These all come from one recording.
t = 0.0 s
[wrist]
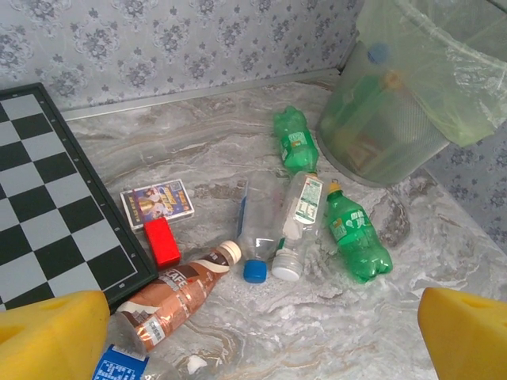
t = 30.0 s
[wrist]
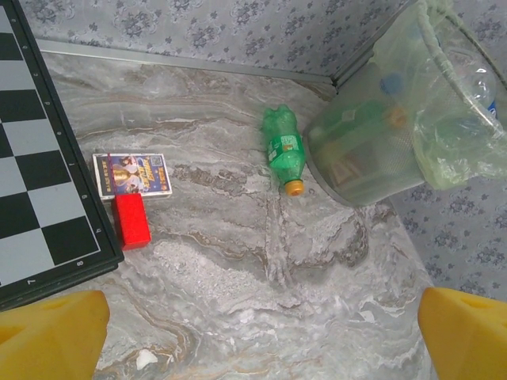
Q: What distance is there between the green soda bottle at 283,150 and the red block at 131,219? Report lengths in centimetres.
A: approx. 26.1 centimetres
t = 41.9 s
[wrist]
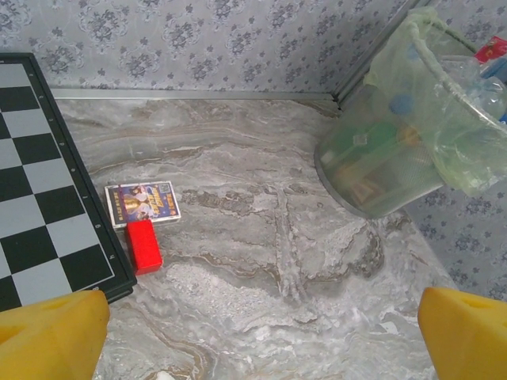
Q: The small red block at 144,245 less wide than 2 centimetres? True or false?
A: false
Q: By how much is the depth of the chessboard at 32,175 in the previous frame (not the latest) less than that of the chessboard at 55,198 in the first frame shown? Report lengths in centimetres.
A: 7.0 centimetres
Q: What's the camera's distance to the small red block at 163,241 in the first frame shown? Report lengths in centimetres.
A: approx. 39.5 centimetres
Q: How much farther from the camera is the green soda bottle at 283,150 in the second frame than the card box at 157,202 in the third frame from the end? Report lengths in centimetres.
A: 7.0 centimetres
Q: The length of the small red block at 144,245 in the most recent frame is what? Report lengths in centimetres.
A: approx. 6.4 centimetres
